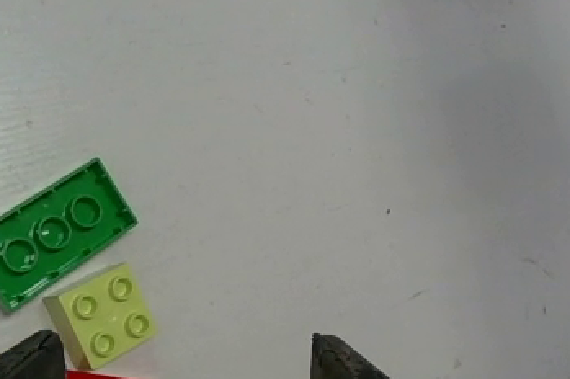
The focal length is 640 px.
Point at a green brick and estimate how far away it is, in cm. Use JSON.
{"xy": [69, 221], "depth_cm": 25.4}
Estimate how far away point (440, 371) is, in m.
0.376
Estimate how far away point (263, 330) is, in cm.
31.0
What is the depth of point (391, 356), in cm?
35.4
